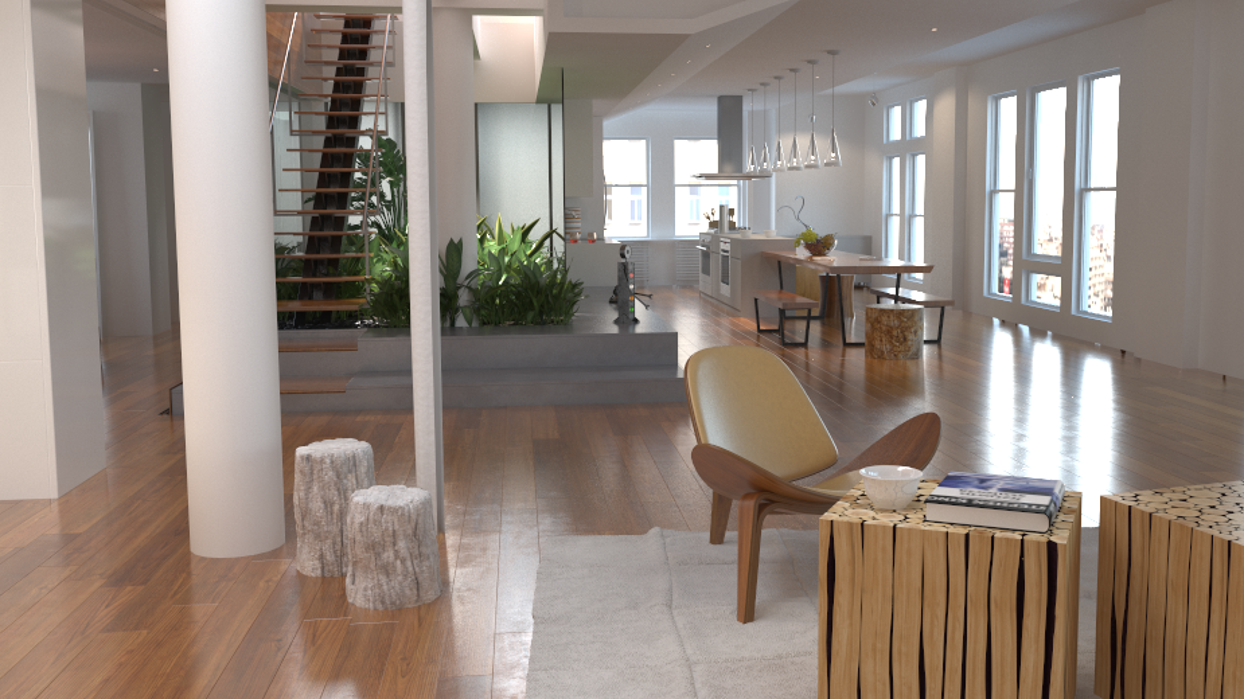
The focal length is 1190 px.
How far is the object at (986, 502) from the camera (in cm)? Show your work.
Opposite edges: (928, 495), (1060, 506)
Physical size ≈ 31.6 cm
Size in pixels = √((1060 − 928)² + (506 − 495)²) = 132 px
Depth = focal length × physical size / size in pixels = 1190 × 31.6 / 132 = 284.9 cm
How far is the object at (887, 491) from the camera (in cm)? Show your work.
Opposite edges: (860, 474), (922, 474)
Physical size ≈ 15.0 cm
Size in pixels = 922 − 860 = 62 px
Depth = focal length × physical size / size in pixels = 1190 × 15.0 / 62 = 287.9 cm
